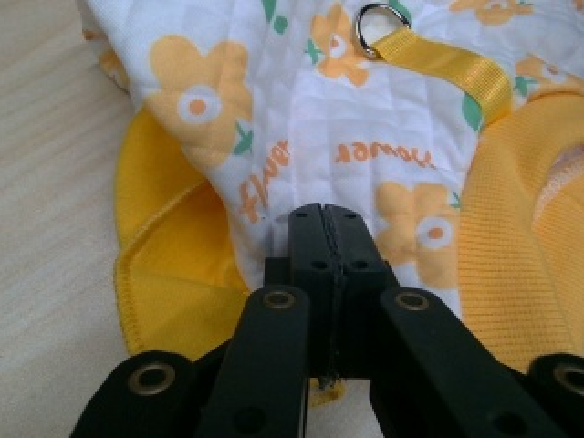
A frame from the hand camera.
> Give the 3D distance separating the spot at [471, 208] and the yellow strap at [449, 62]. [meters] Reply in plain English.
Around 0.048 meters.
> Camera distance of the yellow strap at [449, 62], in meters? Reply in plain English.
Looks like 0.116 meters.
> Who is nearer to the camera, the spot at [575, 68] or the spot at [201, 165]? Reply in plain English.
The closer one is the spot at [201, 165].
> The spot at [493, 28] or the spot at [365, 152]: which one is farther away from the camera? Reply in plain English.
The spot at [493, 28], by depth.
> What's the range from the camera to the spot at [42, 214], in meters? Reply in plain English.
0.113 meters from the camera.
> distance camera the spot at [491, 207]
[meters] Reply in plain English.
It's roughly 0.096 meters from the lens.
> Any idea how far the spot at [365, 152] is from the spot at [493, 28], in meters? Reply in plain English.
Roughly 0.082 meters in a straight line.
